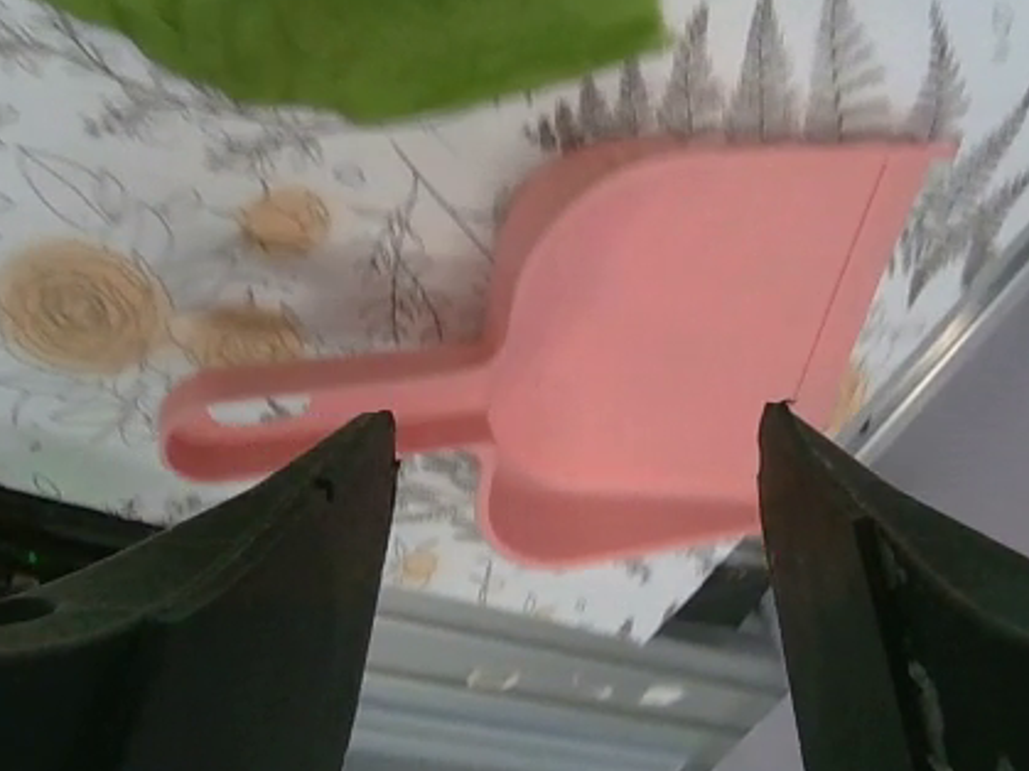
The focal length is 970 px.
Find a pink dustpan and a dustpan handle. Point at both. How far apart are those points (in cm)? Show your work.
Pink dustpan: pixel (679, 288), depth ~ 28.0 cm
Dustpan handle: pixel (433, 391), depth ~ 23.9 cm
Difference in the image plane ~ 7.0 cm
Depth difference = 28.0 - 23.9 = 4.1 cm
Distance = sqrt(difference in the image plane**2 + depth difference**2) = sqrt(7.0**2 + 4.1**2) = 8.1 cm
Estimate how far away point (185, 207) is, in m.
0.232
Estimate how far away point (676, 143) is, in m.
0.243
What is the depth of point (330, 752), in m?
0.110
